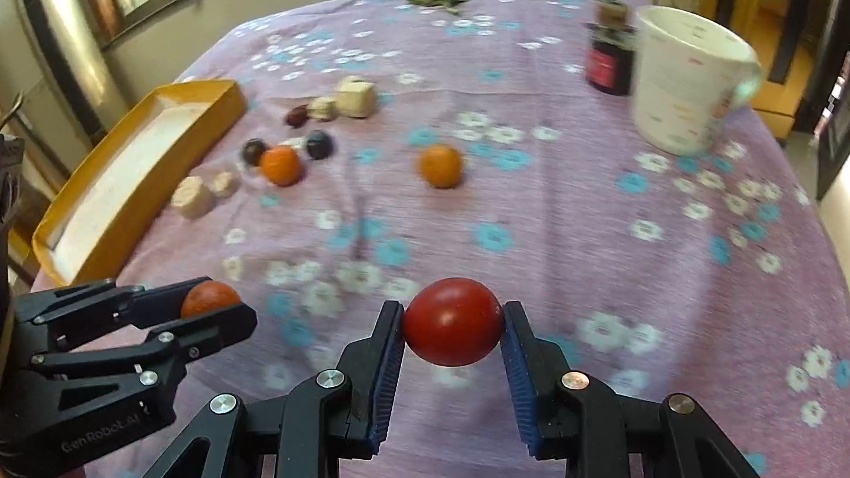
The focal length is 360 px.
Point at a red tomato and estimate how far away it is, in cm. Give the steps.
Location: (452, 323)
Edges: (403, 321), (503, 321)
Size in pixels = 503 - 403 = 100 px
Physical size ≈ 3.0 cm
Depth = focal length · physical size / size in pixels = 360 · 3.0 / 100 = 10.8 cm
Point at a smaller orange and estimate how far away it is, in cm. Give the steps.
Location: (439, 163)
Edges: (418, 166), (463, 166)
Size in pixels = 463 - 418 = 45 px
Physical size ≈ 3.1 cm
Depth = focal length · physical size / size in pixels = 360 · 3.1 / 45 = 24.8 cm
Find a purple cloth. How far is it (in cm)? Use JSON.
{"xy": [697, 277], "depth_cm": 18.7}
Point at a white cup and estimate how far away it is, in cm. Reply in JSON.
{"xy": [693, 70], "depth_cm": 19.4}
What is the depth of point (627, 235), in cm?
21.6
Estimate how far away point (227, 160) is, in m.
0.31
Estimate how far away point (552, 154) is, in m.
0.27
